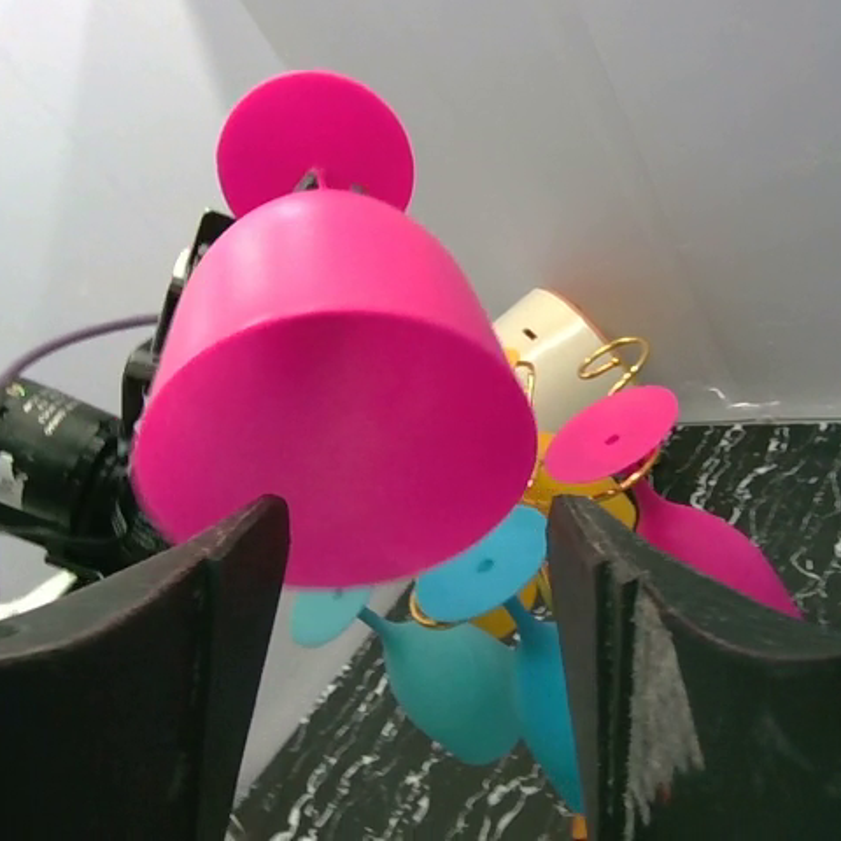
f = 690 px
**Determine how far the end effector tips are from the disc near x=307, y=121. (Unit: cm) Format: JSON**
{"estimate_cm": 17.1}

